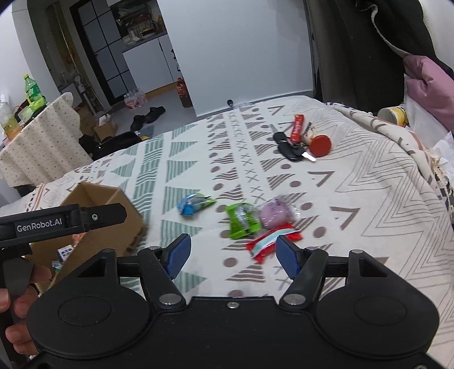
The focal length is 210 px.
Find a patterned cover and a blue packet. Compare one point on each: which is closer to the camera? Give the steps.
Patterned cover: at (355, 182), depth ≈ 28.9 cm
Blue packet: at (194, 203), depth ≈ 32.4 cm
Depths: 28.9 < 32.4
Closer: patterned cover
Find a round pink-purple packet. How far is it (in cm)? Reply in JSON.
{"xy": [277, 213], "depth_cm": 27.7}
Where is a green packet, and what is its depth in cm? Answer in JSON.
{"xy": [243, 220], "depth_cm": 27.9}
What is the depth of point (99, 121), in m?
1.845
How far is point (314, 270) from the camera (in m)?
0.072
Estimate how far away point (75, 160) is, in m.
0.814
